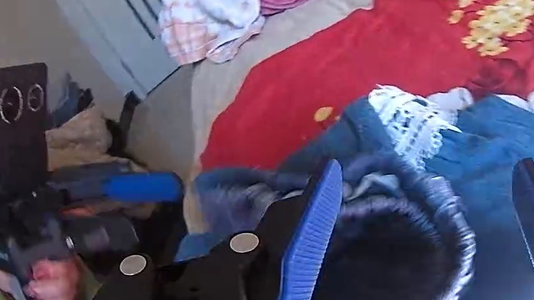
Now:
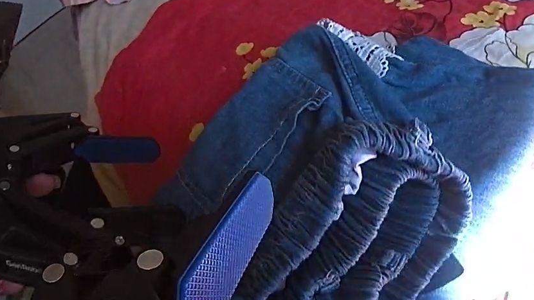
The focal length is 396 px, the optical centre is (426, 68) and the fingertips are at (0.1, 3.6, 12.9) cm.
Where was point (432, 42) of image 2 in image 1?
[501, 103]
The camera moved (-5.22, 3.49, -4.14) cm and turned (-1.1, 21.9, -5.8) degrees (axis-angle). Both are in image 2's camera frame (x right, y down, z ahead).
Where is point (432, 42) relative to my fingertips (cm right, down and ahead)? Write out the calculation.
In image 1: (501, 103)
Lens distortion: small
Without the rotation = (501, 103) rotated by (1.1, -21.9, 5.8) degrees = (344, 95)
Parallax in x = 344 - 432 = -88 px
Pixels from centre = 344 - 426 = -82 px
Depth = (focal length · move right - pixels from centre · move ahead) / parallax = (396 · (-5.22) - (-82) · (-4.14)) / (-88) = (-2067.12 - 339.48) / (-88) = -2406.6 / (-88) = 27.3 cm
Right of the camera = (x - centre x) · depth / focal length = (432 - 426) · 27.3 / 396 = 0.4 cm
Down from the camera = (y - centre y) · depth / focal length = (42 - 68) · 27.3 / 396 = -1.8 cm
From the fingertips = (right, down, depth) - fingertips = (0.4, -1.8, 27.3) - (0.1, 3.6, 12.9) = (0.3, -5.4, 14.4) cm
Between the fingers? no
